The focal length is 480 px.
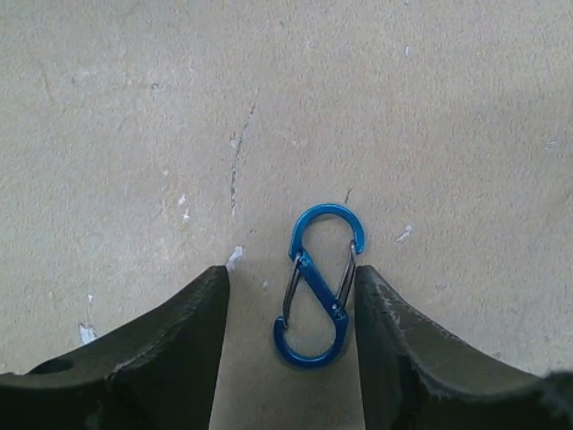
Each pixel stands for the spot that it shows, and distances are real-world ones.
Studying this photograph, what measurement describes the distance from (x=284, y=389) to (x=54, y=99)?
0.120 meters

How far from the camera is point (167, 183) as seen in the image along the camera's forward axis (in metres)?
0.157

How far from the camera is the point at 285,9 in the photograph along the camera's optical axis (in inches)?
6.04

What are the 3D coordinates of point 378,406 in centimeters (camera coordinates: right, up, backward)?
(1.9, -4.0, -10.0)

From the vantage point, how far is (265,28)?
0.505 feet

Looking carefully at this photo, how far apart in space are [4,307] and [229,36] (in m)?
0.115

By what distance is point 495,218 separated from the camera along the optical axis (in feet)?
0.490

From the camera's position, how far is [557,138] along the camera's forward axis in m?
0.148

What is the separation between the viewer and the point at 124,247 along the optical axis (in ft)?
0.517

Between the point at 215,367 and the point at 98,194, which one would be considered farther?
the point at 98,194

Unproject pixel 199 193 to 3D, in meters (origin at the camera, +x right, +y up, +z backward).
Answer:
(-0.028, 0.007, -0.156)

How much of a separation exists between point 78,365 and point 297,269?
0.085m

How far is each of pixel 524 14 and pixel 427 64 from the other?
0.120 ft

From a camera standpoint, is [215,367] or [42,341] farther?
[42,341]

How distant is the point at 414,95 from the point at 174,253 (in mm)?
93

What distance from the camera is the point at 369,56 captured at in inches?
5.97

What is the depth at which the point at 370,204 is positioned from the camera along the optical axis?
152mm

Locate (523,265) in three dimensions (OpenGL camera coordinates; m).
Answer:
(0.076, -0.016, -0.149)

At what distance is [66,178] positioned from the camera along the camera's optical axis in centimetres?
15.9

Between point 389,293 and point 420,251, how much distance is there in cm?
4.1

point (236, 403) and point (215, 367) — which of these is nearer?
point (215, 367)
